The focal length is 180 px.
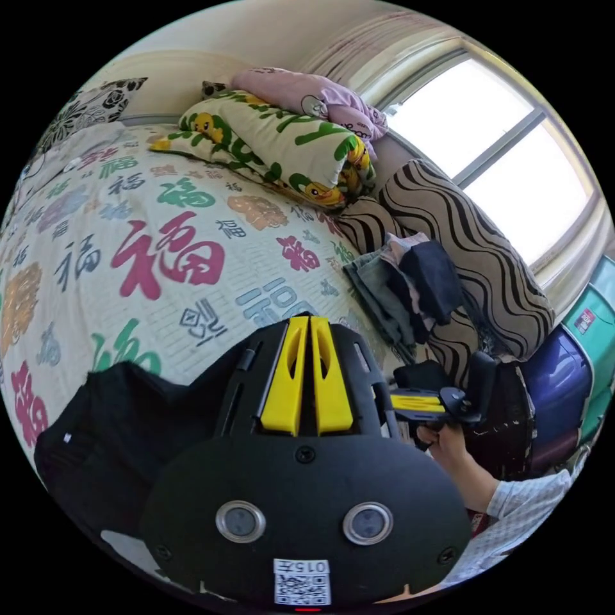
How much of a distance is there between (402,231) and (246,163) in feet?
2.331

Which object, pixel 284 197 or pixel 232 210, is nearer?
pixel 232 210

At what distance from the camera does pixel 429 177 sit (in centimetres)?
54.4

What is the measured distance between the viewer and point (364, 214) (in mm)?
706

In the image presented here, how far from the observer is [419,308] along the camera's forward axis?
477 millimetres

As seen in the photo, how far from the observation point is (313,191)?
1.931 feet

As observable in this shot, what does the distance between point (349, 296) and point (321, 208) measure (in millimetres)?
506

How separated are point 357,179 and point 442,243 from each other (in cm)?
48.4

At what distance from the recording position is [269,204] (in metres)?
0.549

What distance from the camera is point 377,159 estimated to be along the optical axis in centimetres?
69.3

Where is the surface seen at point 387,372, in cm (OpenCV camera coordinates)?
(20.4, 16.0, 44.7)

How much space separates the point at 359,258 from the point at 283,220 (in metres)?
0.276

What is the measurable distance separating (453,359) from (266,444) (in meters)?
0.929

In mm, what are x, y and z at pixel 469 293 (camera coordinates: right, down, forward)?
(682, -87, 595)

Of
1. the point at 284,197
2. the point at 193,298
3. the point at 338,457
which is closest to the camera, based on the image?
the point at 338,457

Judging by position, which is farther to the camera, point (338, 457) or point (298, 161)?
point (298, 161)

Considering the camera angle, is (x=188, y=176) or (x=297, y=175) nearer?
(x=188, y=176)

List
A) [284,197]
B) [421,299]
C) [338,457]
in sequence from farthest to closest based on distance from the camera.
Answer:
[284,197] > [421,299] > [338,457]

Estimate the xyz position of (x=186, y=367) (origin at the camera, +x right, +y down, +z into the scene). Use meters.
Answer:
(-0.173, 0.075, 0.208)

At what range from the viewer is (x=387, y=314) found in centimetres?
51.7

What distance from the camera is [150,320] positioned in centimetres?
20.2

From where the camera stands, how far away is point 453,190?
513 mm

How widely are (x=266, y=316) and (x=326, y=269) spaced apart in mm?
277
